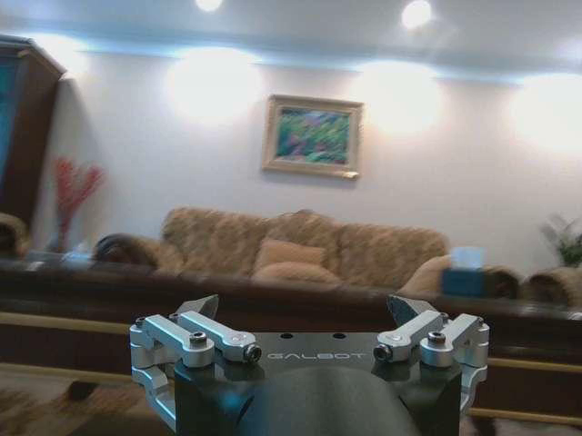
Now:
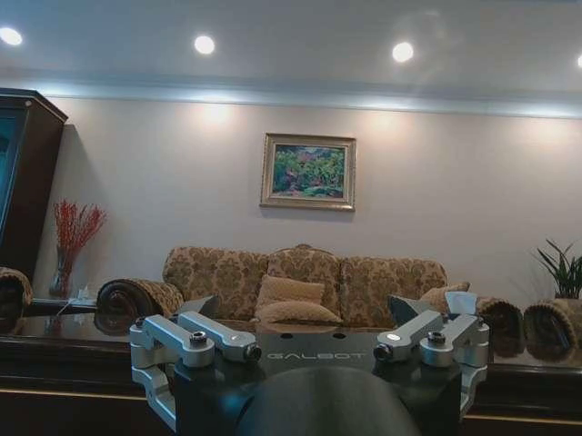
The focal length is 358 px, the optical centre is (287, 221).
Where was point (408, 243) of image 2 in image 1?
[411, 213]
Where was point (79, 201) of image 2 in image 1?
[76, 158]
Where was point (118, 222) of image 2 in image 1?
[117, 181]
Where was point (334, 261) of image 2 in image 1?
[335, 227]
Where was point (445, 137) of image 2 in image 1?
[455, 106]
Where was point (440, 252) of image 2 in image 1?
[443, 223]
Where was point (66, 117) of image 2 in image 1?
[64, 71]
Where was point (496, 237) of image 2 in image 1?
[500, 210]
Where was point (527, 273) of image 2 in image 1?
[530, 248]
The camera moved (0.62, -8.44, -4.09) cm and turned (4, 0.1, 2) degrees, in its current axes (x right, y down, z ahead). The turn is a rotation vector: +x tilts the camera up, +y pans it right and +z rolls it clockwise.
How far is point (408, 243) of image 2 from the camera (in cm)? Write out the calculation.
Match in image 1: (411, 213)
Lens distortion: small
Corrected for the turn = (411, 213) rotated by (-4, -0.1, -2) degrees = (410, 234)
Disparity in y = 234 - 243 = -9 px, too small to triangulate
Depth by eye ≈ 289.0 cm
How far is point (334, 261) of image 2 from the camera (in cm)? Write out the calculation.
Match in image 1: (335, 227)
Lens distortion: small
Corrected for the turn = (335, 227) rotated by (-4, -0.1, -2) degrees = (335, 250)
Disparity in y = 250 - 261 = -11 px
Pixels from centre = 250 - 221 = 29 px
Depth = (focal length · move down - pixels from centre · move ahead) / disparity = (358 · (-8.44) - 29 · (-4.09)) / (-11) = (-3021.52 - (-118.61)) / (-11) = -2902.91 / (-11) = 263.9 cm
